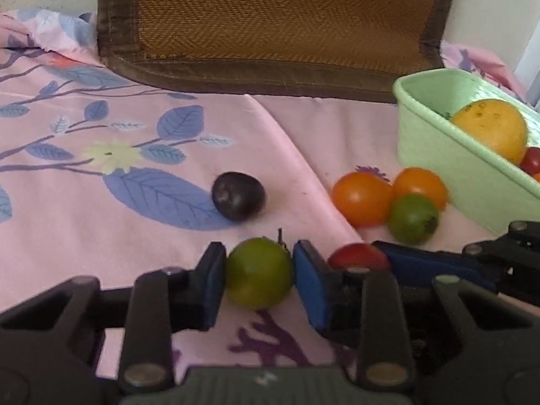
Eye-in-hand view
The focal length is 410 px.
> In the frame, is the dark plum to the right or to the left of the light green basket at pixel (448, 158)?
A: left B: right
A
> I need the green fruit at pixel (259, 273) at the light green basket at pixel (448, 158). Do I move it left or right in the picture?
A: right B: left
A
> Starting from the dark plum, which way in the image do you go to reach the green fruit at pixel (259, 273): up or down?
A: up B: down
B
> Ignoring left and right, is the light green basket at pixel (448, 158) up or down from the green fruit at pixel (259, 273) in the picture?
A: down B: up
B
> Which horizontal direction does the dark plum take toward the large yellow fruit at pixel (490, 129) in this image, right or left?
A: left B: right
B
> Considering only the image's vertical axis, to reach the dark plum, which way does the large yellow fruit at pixel (490, 129) need to move?
A: up B: down
B
